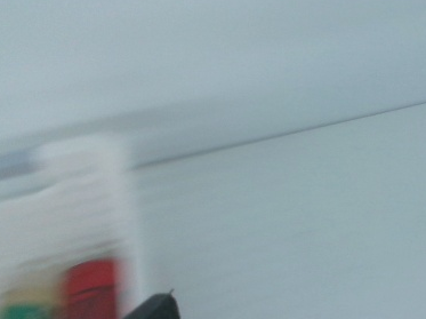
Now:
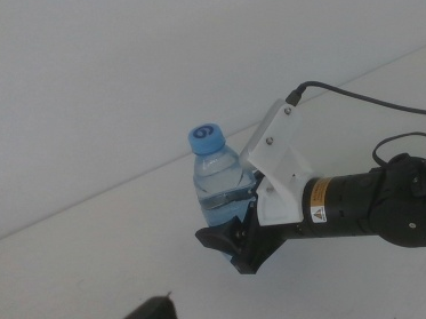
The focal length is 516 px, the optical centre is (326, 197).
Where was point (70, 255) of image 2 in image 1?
[287, 194]
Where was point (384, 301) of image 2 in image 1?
out of view
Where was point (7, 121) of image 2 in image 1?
[275, 26]
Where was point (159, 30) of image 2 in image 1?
out of view
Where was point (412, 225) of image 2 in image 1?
moved
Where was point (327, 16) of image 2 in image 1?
out of view
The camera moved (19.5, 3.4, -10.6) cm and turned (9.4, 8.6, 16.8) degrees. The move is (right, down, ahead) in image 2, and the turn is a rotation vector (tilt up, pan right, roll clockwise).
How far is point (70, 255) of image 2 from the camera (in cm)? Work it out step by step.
In image 1: (287, 194)
Lens distortion: small
Corrected for the turn = (287, 194) rotated by (-9.4, -8.6, -16.8) degrees = (221, 303)
Parallax in x = 221 - 70 = 151 px
Pixels from centre = 221 - 326 = -105 px
Depth = (focal length * move right - pixels from centre * move ahead) / parallax = (516 * 19.5 - (-105) * (-10.6)) / 151 = (10062 - 1113) / 151 = 8949 / 151 = 59.3 cm
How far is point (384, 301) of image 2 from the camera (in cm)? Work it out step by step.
In image 1: out of view, so can't triangulate
Depth: about 54.1 cm
